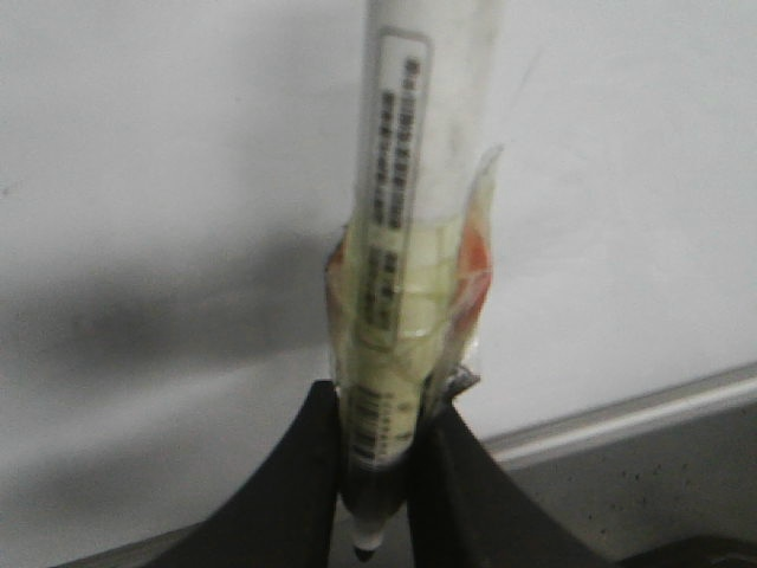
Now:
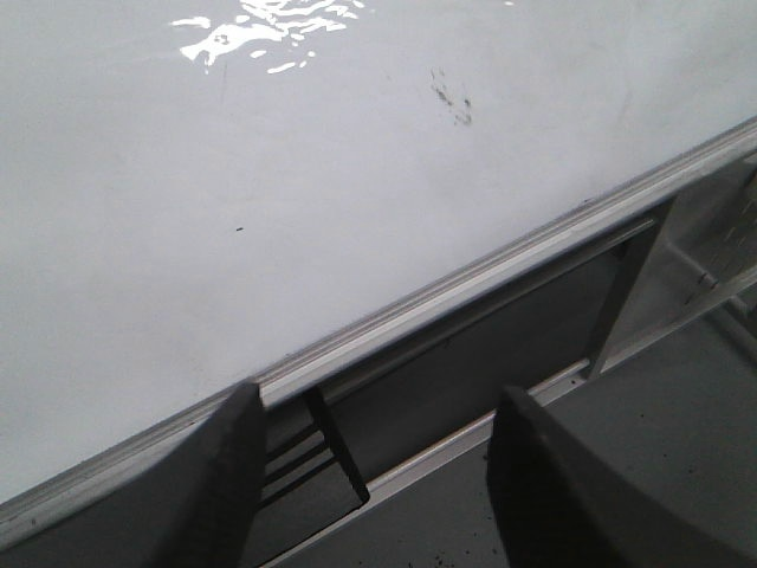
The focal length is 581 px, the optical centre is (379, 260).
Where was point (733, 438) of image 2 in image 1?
out of view
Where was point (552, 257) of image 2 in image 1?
out of view
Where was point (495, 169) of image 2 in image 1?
out of view
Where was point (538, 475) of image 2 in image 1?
on the gripper
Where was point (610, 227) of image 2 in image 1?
out of view
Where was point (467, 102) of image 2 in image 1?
out of view
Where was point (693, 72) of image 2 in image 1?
out of view
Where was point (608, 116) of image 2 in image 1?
out of view
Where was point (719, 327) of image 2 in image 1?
out of view
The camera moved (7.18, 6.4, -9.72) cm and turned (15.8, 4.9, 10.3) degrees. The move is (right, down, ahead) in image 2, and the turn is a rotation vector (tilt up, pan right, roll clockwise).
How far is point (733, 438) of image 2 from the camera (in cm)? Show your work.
Same point in image 1: out of view, so can't triangulate
Depth: about 108.3 cm
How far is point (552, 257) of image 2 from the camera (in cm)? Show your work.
Same point in image 1: out of view, so can't triangulate
Depth: about 31.0 cm
